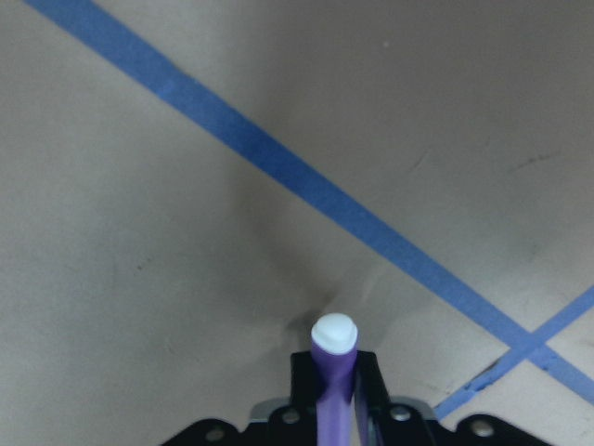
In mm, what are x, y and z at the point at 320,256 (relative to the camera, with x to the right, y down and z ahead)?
(7, 11, 145)

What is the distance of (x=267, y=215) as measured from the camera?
13.5cm

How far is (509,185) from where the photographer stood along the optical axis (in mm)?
139

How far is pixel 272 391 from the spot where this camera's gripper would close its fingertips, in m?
0.031

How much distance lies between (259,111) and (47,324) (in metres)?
0.104

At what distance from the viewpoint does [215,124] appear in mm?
119

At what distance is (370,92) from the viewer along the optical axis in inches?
4.69

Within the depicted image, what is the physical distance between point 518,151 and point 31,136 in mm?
141

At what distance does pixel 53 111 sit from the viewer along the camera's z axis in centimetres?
11.3

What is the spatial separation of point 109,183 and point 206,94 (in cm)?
3.9

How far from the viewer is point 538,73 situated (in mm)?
121

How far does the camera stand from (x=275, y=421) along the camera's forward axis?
110mm

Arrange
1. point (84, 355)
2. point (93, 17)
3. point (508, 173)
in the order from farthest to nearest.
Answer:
1. point (84, 355)
2. point (508, 173)
3. point (93, 17)

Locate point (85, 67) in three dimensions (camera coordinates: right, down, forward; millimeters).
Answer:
(-54, -40, 108)

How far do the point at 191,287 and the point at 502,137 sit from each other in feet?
0.362

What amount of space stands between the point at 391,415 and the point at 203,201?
80mm

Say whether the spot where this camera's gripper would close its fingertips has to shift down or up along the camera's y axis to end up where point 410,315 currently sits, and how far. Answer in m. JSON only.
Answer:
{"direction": "up", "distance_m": 0.023}

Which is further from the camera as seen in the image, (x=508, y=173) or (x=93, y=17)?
(x=508, y=173)

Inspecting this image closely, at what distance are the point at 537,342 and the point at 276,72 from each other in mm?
153

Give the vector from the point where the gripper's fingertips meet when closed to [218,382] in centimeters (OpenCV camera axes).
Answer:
(-4.4, 0.5, 1.0)

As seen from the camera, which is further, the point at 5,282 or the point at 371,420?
the point at 5,282

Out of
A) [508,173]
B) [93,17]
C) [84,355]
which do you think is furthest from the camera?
[84,355]

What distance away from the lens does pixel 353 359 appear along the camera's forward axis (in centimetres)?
14.3

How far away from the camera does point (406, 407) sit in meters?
0.113

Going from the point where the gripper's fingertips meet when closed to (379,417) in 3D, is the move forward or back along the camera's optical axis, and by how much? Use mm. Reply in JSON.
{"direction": "back", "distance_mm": 50}

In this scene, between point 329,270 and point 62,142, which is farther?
point 329,270

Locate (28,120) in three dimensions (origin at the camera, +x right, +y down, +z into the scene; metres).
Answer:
(-0.072, -0.028, 0.113)
